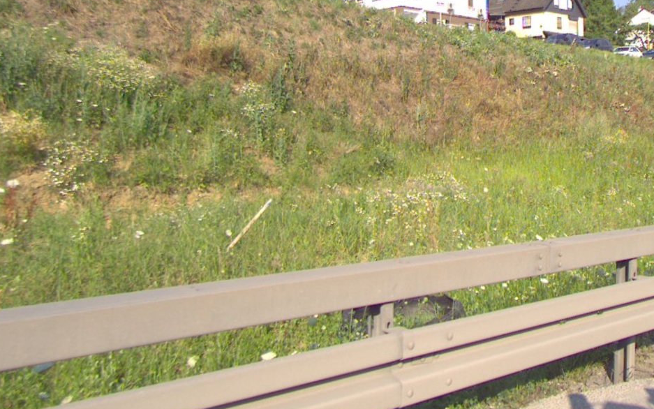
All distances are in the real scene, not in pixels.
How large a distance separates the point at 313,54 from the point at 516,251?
11079 mm

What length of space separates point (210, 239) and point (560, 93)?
20.3 meters

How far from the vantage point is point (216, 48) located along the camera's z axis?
14.9 m

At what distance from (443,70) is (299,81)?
6653mm

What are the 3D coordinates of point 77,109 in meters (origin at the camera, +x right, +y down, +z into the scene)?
(-3.99, -1.51, 11.79)

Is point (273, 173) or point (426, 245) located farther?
point (273, 173)

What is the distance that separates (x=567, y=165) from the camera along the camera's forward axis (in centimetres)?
1584

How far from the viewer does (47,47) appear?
11.5 meters

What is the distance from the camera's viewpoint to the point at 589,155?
50.8 feet

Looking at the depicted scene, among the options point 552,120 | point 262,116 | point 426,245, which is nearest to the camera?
point 426,245

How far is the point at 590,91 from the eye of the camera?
2596 cm

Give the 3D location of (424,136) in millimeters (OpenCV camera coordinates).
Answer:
(2496, -1655, 17352)

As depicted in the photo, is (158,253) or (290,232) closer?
(158,253)

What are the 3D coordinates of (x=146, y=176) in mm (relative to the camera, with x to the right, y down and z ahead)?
(-2628, -422, 10738)

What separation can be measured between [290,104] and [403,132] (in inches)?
111

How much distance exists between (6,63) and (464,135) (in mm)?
11134

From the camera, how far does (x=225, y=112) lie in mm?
13339

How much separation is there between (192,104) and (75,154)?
12.7 feet

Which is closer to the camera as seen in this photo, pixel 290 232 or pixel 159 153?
pixel 290 232

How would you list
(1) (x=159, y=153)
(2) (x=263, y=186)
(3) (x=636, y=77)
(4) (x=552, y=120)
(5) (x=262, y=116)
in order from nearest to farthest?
1. (1) (x=159, y=153)
2. (2) (x=263, y=186)
3. (5) (x=262, y=116)
4. (4) (x=552, y=120)
5. (3) (x=636, y=77)

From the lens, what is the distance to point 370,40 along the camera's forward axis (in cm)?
2073

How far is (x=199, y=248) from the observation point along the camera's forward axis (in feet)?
23.9

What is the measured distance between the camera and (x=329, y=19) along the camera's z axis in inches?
820
